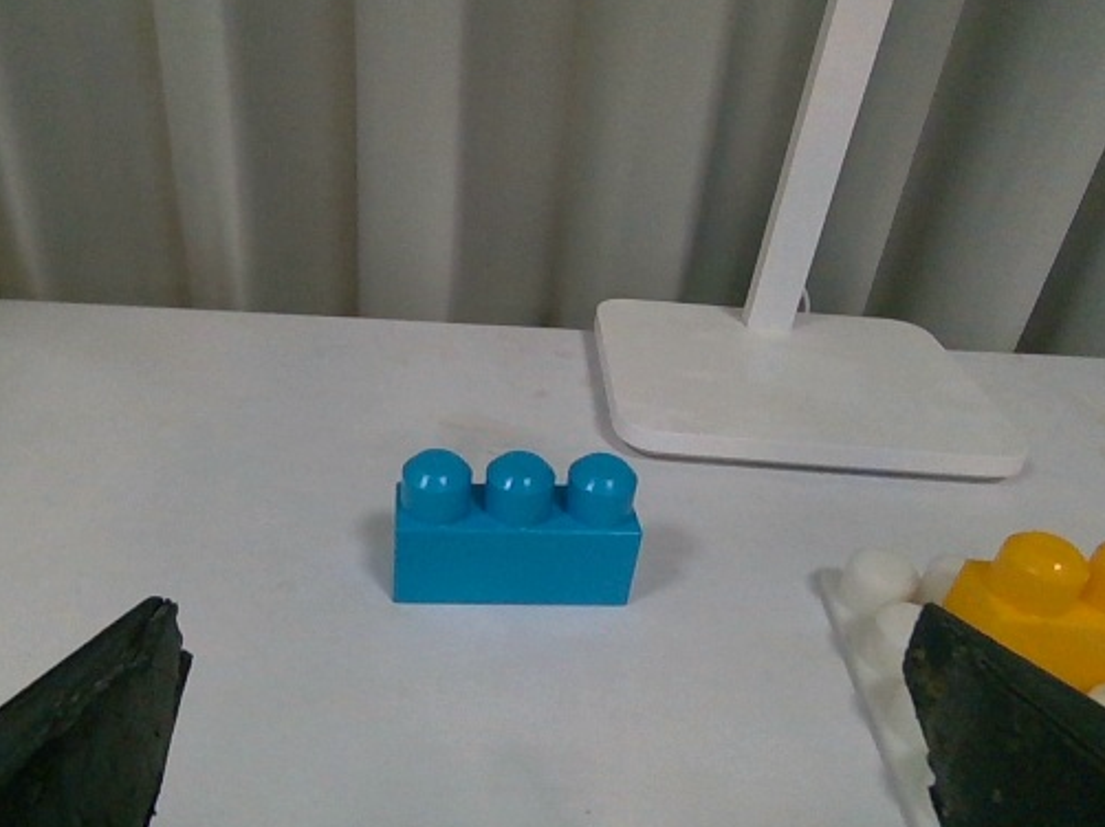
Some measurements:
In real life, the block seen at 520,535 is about 9.3 centimetres long.
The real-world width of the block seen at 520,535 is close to 6.1 centimetres.
